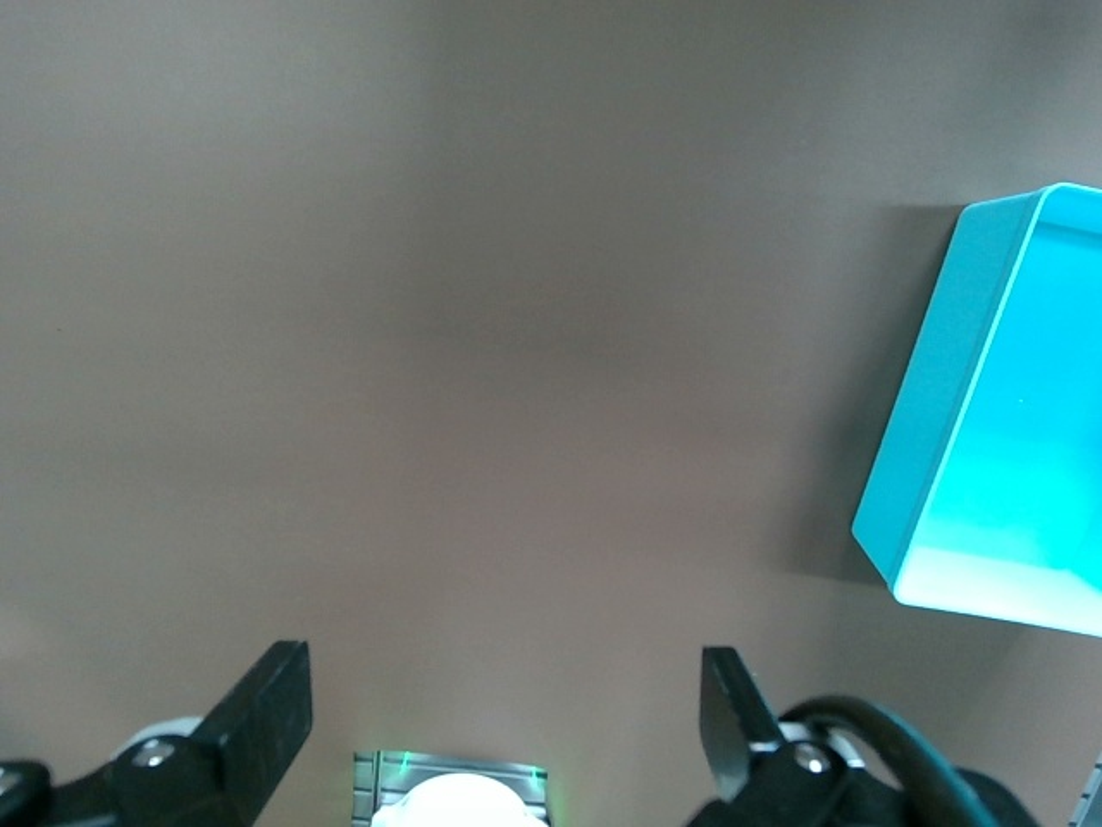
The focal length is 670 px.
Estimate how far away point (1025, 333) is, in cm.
56.3
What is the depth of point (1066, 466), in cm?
59.9
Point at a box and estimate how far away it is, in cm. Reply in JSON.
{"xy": [977, 521], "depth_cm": 61.3}
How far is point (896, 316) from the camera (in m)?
0.558
